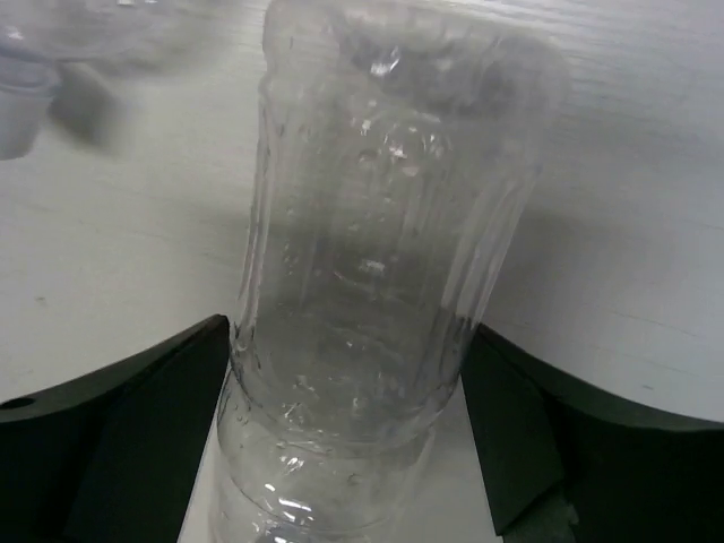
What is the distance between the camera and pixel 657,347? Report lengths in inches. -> Estimated at 5.6 inches.
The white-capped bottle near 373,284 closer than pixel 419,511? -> yes
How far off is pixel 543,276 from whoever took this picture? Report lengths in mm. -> About 139 millimeters.
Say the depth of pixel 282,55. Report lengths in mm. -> It's 126 millimeters away.
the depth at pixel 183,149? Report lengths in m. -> That's 0.142 meters.
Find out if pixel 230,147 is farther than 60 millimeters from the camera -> yes
